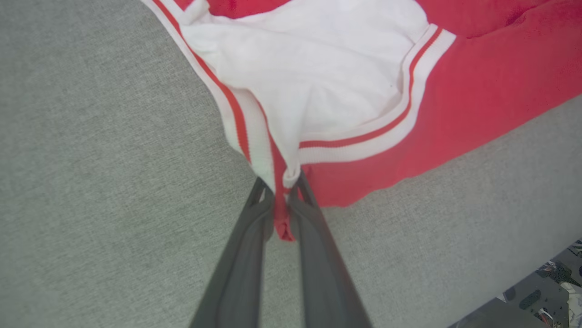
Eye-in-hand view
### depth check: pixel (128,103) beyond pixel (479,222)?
No.

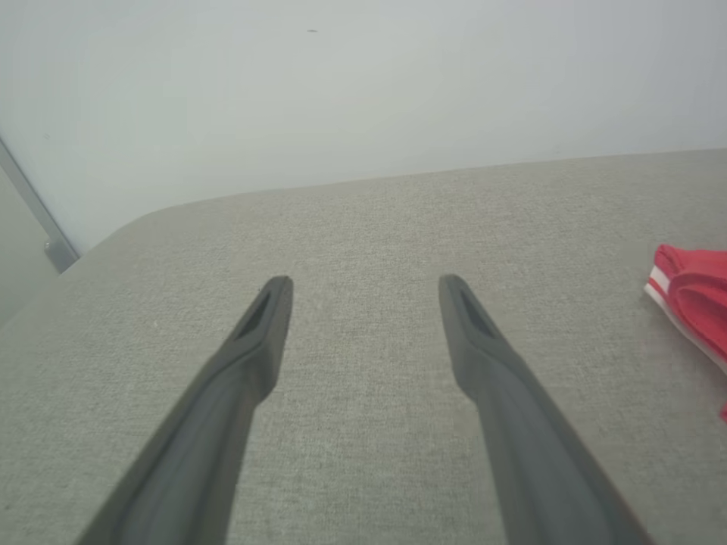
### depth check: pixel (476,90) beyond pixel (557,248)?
Yes.

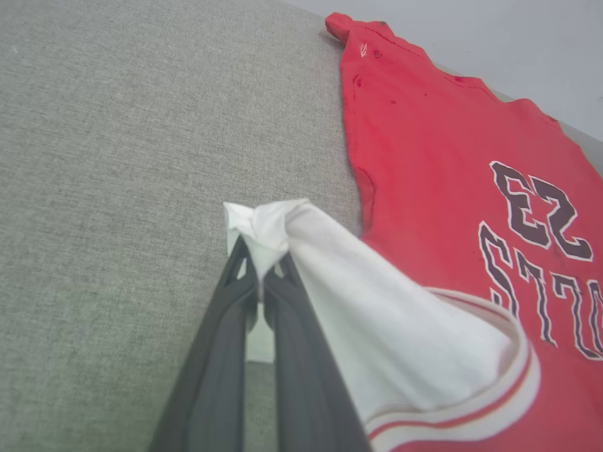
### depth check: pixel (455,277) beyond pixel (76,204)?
Yes.

